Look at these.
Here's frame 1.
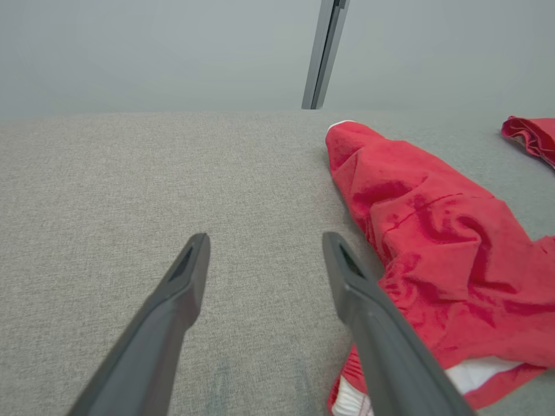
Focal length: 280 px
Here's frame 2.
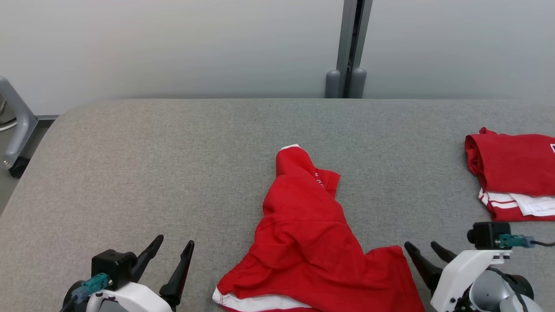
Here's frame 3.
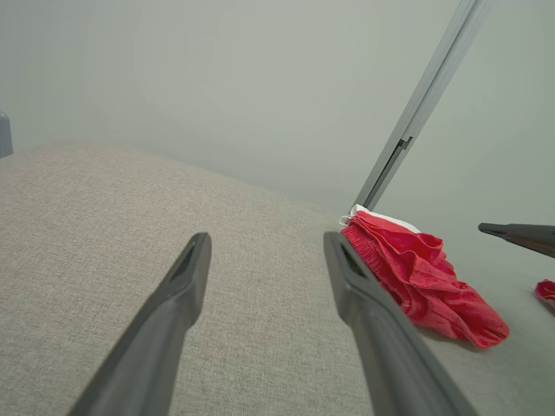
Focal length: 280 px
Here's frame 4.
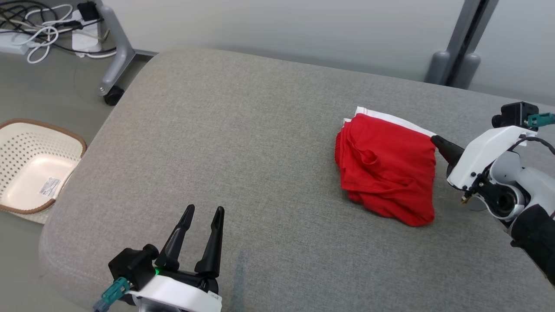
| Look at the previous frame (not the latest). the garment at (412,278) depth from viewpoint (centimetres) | 26 |
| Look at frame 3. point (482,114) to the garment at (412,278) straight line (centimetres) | 68 |
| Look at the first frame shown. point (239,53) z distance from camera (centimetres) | 64 |
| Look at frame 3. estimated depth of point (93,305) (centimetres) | 19 |
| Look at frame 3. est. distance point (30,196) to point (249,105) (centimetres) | 51 |
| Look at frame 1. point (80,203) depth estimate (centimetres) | 25 |
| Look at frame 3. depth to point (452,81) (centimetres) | 69 |
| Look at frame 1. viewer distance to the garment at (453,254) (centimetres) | 17 |
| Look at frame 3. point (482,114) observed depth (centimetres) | 72 |
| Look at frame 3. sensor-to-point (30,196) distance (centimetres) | 28 |
